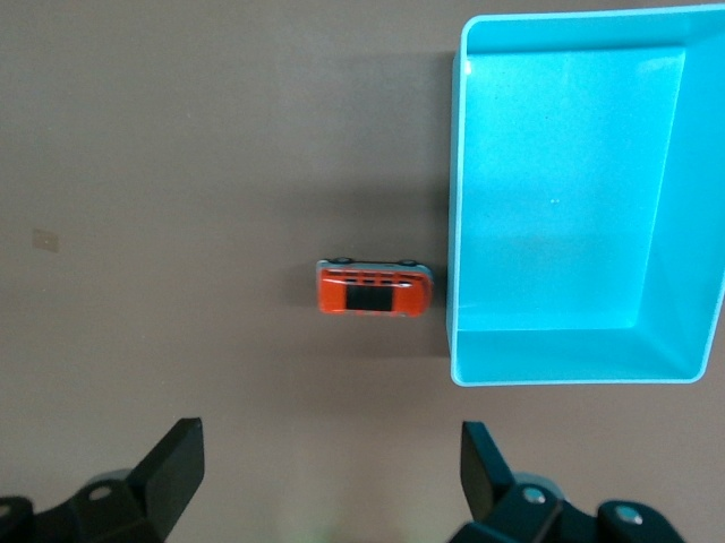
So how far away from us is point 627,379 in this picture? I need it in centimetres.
approximately 41.5 centimetres

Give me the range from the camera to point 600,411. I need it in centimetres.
approximately 54.0 centimetres

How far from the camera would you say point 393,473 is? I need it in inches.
approximately 22.9 inches

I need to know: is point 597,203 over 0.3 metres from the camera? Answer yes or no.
yes

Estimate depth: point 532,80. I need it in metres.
approximately 0.428 metres

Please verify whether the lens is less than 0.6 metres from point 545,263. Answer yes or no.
yes

